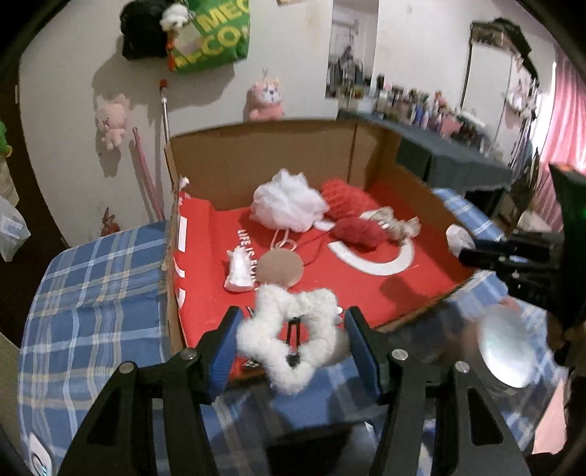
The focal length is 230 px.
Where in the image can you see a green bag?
(215, 36)

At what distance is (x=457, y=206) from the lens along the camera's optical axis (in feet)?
1.36

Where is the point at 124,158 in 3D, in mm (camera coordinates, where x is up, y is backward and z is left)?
(486, -821, 855)

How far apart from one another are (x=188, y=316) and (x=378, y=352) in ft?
0.55

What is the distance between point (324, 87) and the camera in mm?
945

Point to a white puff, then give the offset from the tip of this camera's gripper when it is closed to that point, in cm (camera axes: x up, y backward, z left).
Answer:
(287, 205), offset (9.4, -13.7, 0.7)

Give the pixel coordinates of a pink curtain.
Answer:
(564, 106)

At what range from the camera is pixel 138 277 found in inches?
9.56

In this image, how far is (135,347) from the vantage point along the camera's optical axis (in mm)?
179

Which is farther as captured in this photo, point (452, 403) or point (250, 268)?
point (250, 268)

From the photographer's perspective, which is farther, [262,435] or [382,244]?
[382,244]

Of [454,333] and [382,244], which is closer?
[454,333]

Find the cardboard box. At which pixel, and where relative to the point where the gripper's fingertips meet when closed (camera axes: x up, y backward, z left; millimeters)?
(263, 160), offset (172, -177, 44)

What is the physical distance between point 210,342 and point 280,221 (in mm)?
196

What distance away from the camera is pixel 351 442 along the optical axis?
0.09 m

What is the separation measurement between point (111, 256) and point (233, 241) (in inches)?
8.18

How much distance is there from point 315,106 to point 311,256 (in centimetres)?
108.7

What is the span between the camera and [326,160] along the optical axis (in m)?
0.34

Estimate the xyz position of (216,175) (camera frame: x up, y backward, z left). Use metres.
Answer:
(0.113, -0.297, 0.111)

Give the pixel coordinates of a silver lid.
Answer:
[507,357]

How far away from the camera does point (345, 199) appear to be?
30.7 centimetres

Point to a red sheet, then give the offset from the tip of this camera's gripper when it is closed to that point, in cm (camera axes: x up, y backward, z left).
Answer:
(366, 289), offset (-0.6, -11.9, -8.5)

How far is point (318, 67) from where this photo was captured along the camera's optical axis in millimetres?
854
